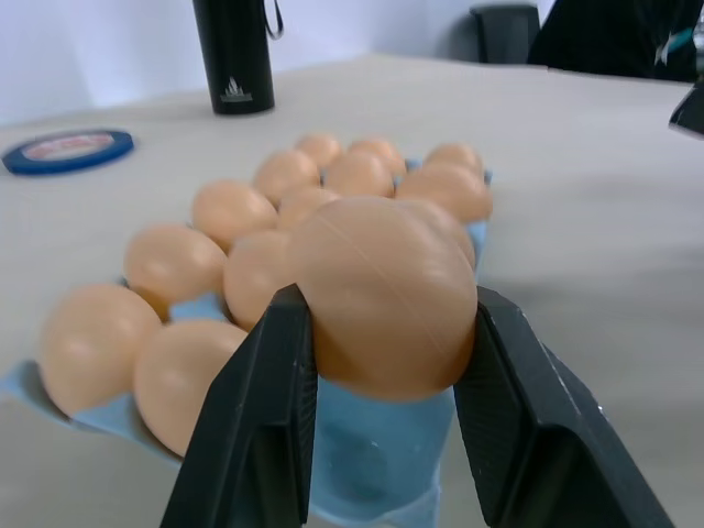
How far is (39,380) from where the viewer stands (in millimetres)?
148

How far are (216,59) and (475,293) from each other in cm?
52.5

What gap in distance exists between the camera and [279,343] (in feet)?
0.223

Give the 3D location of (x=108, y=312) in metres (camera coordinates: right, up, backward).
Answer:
(-0.084, -0.016, -0.148)

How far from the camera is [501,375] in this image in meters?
0.064

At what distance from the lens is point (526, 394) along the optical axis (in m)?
0.060

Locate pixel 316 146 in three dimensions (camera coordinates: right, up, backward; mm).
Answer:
(-24, 79, -289)

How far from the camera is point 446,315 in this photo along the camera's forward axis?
0.075 m

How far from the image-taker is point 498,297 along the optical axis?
0.081m

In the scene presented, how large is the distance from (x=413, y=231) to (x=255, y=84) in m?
0.507

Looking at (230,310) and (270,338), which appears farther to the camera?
(230,310)

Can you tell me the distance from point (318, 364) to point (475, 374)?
2.8 cm

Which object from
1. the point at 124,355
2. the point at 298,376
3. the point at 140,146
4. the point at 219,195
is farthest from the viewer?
the point at 140,146

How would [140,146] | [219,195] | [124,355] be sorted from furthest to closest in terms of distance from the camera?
1. [140,146]
2. [219,195]
3. [124,355]

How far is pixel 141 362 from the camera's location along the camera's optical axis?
5.20 inches

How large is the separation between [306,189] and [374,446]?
0.376 feet

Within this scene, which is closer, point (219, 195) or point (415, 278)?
point (415, 278)

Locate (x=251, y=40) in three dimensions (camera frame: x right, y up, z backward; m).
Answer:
(-0.118, 0.265, -0.505)

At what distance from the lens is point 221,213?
0.690 feet

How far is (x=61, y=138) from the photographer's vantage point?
461 millimetres

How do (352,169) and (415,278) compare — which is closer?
(415,278)

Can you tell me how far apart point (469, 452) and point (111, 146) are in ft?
1.514
